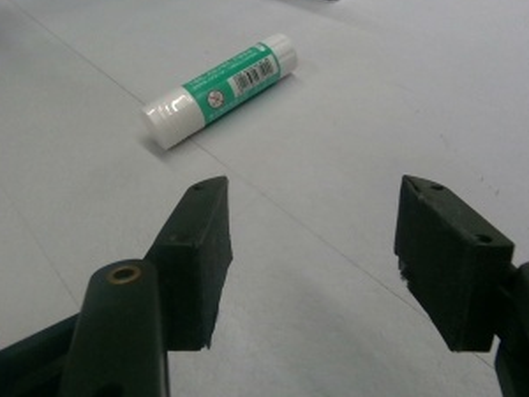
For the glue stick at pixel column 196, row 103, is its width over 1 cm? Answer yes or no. yes
